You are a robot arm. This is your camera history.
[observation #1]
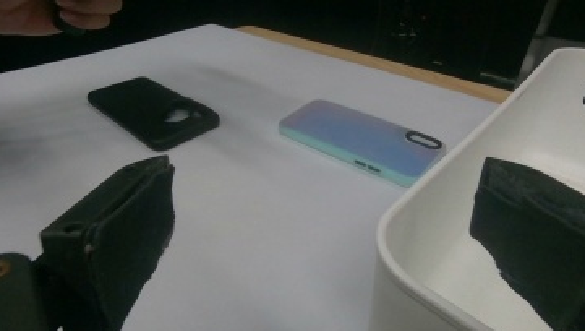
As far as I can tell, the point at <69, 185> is 0.28m from the camera.
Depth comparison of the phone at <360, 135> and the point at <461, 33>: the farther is the point at <461, 33>.
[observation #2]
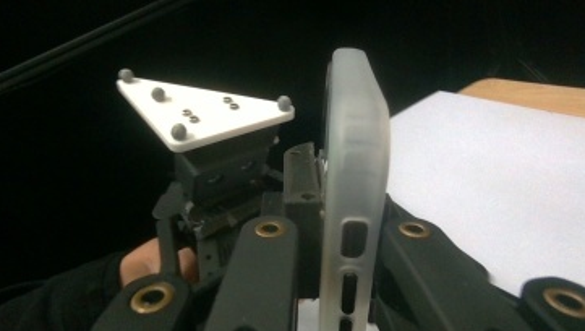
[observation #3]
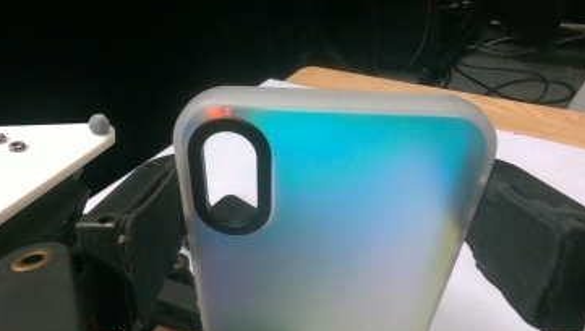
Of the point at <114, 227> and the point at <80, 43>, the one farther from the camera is the point at <80, 43>.
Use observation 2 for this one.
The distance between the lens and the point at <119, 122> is 1.09m.
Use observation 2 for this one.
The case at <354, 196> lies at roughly 0.07m from the camera.
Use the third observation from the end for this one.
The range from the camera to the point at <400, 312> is 0.11m.
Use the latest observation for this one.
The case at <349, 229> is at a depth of 0.09m.
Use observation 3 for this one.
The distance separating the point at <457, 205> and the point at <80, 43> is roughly 1.07m.
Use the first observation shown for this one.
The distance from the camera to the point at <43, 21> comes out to 0.28m.
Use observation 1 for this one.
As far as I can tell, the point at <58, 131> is 0.35m from the camera.
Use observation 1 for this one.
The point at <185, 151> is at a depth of 0.32m.
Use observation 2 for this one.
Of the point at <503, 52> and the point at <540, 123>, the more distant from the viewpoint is the point at <503, 52>.
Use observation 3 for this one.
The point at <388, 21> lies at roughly 1.44m from the camera.
